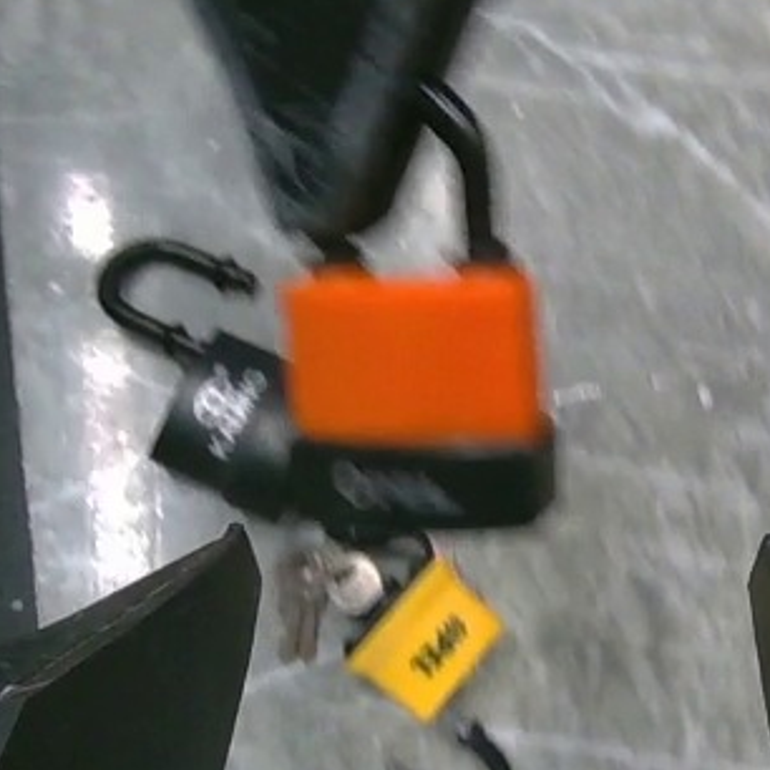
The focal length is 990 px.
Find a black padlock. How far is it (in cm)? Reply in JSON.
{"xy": [227, 424], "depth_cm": 33.8}
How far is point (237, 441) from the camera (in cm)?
33.7
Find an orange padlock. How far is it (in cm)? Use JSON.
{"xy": [424, 424], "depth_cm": 15.7}
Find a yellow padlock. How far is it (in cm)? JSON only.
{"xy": [424, 650], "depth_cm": 32.9}
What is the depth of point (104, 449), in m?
0.357
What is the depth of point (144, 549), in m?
0.351
